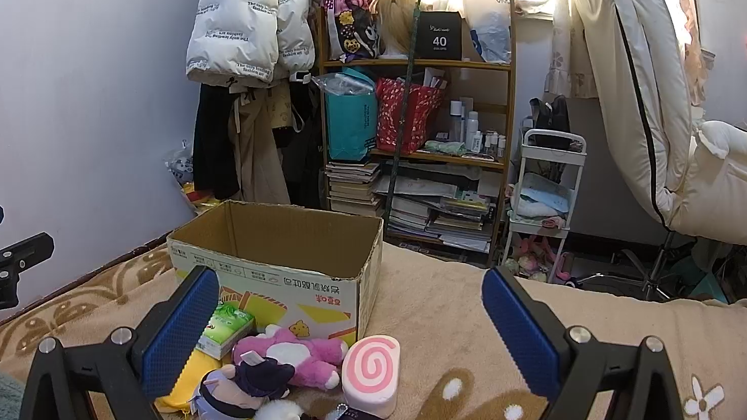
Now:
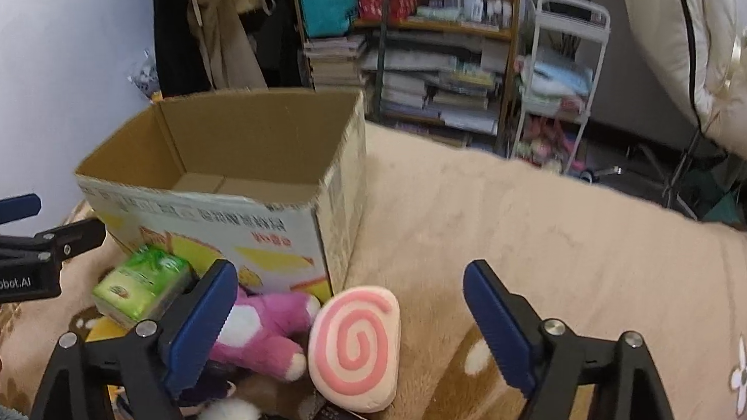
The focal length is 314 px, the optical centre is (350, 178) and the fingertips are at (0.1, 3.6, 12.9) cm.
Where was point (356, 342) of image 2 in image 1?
[374, 363]
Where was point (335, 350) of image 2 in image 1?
[360, 368]
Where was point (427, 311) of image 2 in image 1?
[417, 361]
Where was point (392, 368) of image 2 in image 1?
[396, 384]
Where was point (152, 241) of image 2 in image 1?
[228, 297]
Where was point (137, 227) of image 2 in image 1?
[220, 286]
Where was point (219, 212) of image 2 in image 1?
[298, 280]
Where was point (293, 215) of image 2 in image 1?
[346, 284]
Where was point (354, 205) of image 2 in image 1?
[372, 291]
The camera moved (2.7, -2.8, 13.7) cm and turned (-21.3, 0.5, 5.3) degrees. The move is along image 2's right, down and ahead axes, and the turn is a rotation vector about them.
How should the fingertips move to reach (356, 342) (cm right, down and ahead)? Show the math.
In image 1: (374, 363)
Lens distortion: too large to triangulate
Estimated depth ≈ 16.4 cm
Right of the camera ≈ 0.4 cm
Down from the camera ≈ 9.5 cm
From the fingertips = (right, down, depth) - fingertips = (0.4, 9.5, 16.4) - (0.1, 3.6, 12.9) = (0.3, 5.9, 3.5) cm
Between the fingers? no
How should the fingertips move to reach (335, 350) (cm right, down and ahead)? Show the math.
In image 1: (360, 368)
Lens distortion: too large to triangulate
Estimated depth ≈ 16.2 cm
Right of the camera ≈ -0.9 cm
Down from the camera ≈ 10.0 cm
From the fingertips = (right, down, depth) - fingertips = (-0.9, 10.0, 16.2) - (0.1, 3.6, 12.9) = (-1.0, 6.4, 3.3) cm
Between the fingers? no
